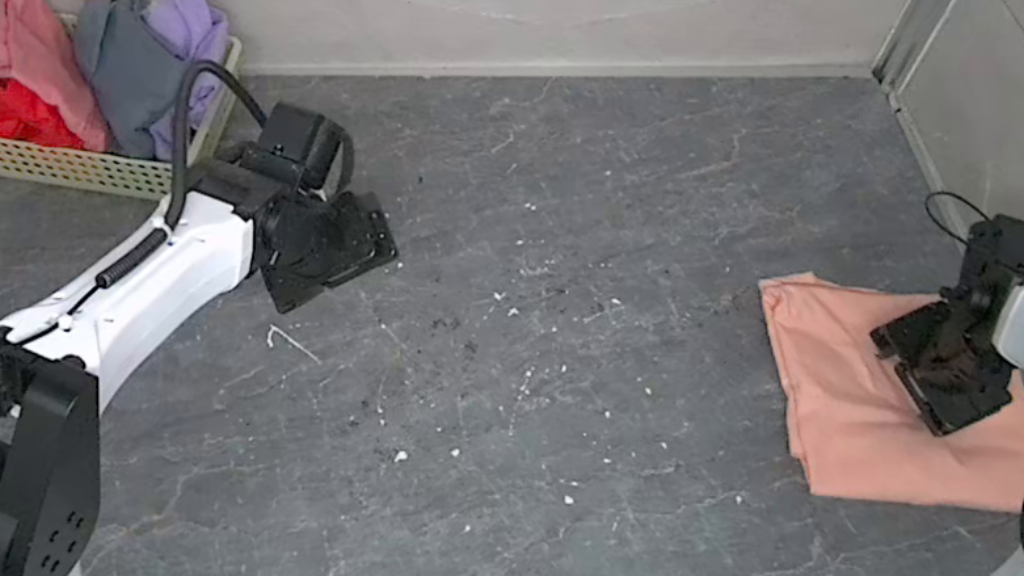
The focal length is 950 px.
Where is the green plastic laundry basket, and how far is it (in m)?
(91, 168), 1.065 m
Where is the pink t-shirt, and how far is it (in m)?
(24, 43), 1.067 m
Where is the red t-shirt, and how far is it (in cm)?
(3, 108), 101.1 cm
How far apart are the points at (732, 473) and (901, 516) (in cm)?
15.1
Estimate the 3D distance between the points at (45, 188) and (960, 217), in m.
1.085
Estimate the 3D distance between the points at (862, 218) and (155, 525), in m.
0.831
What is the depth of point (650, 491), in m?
0.893
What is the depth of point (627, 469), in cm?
90.6
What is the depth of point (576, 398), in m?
0.949
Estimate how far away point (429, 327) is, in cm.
99.8
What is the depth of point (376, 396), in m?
0.949
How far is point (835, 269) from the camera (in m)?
1.044
